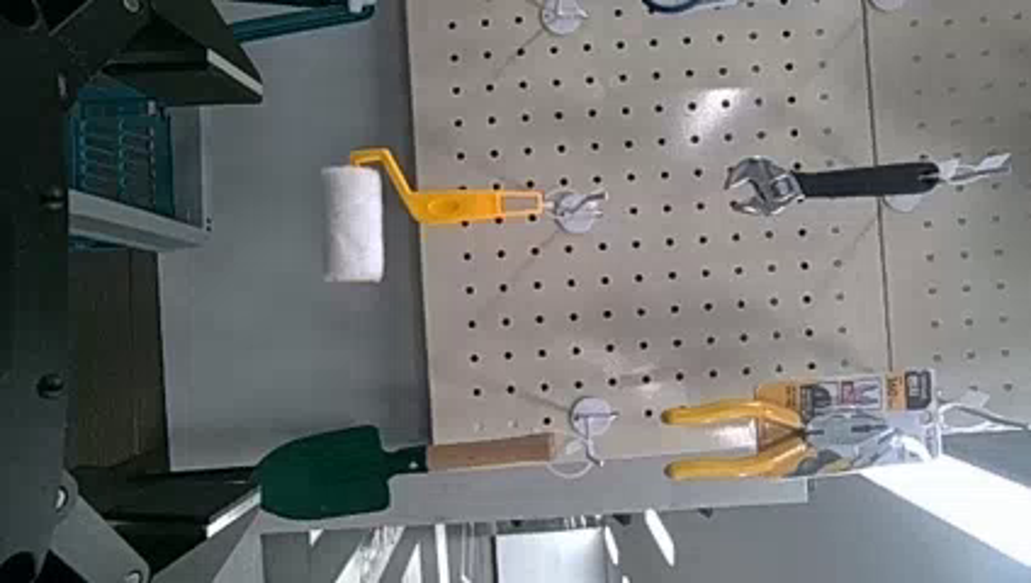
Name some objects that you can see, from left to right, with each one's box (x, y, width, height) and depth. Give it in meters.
1. yellow paint roller: [323, 148, 222, 134]; 0.363 m
2. beige pegboard: [409, 0, 479, 457]; 0.450 m
3. metal pegboard hook: [545, 189, 63, 44]; 0.448 m
4. metal pegboard hook: [569, 396, 51, 70]; 0.446 m
5. yellow pliers: [661, 398, 229, 83]; 0.363 m
6. beige pegboard: [871, 0, 160, 418]; 0.453 m

